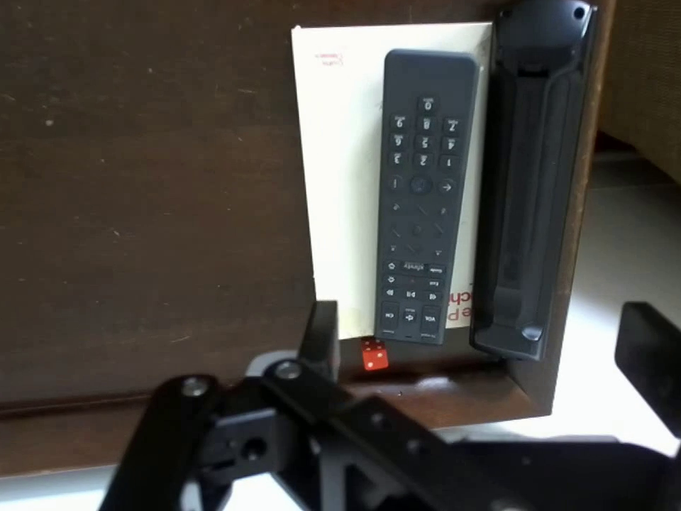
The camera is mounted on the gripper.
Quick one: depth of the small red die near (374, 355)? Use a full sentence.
Relative to the camera, the small red die near (374, 355) sits at a depth of 34.5 centimetres.
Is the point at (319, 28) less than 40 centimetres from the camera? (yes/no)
yes
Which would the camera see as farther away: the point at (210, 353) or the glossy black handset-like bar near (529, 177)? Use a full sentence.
Given the point at (210, 353) and the glossy black handset-like bar near (529, 177), the farther one from the lens is the point at (210, 353).
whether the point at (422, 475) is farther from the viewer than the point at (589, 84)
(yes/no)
no
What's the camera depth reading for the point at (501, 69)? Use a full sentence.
Along the camera's viewing axis, the point at (501, 69) is 25.2 centimetres out.
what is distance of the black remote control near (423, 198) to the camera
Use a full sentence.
The camera depth at the black remote control near (423, 198) is 27.8 centimetres.
